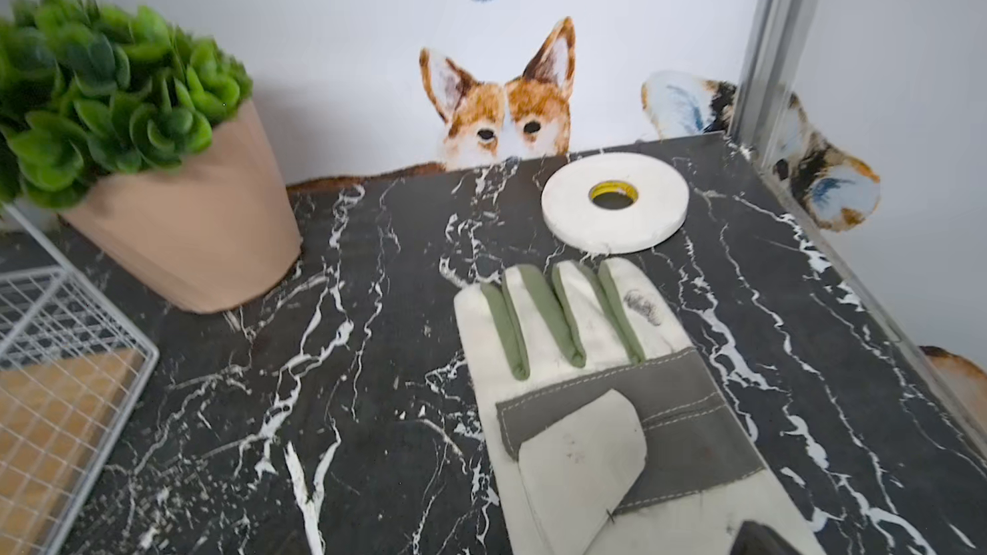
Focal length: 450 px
I want to know the distance between the gripper fingertips and the white tape roll near (611,175).
(A) 19 cm
(B) 10 cm
(C) 35 cm
(D) 5 cm
(C) 35 cm
how far to the white-and-grey work glove near (633,479) from the fingertips
(A) 15 cm
(B) 8 cm
(A) 15 cm
Side of the potted plant near (103,119) with respect to the end effector: left or right?
(A) left
(B) right
(A) left
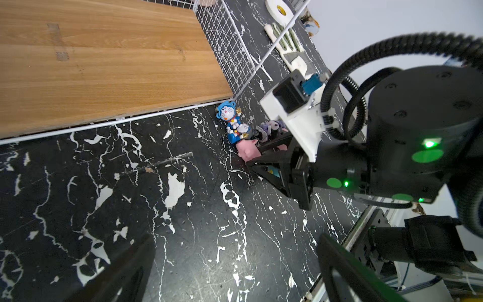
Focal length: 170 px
I want to know the distance between the gripper fingertips and the pink pig near (249,152).
(A) 11 cm
(B) 18 cm
(B) 18 cm
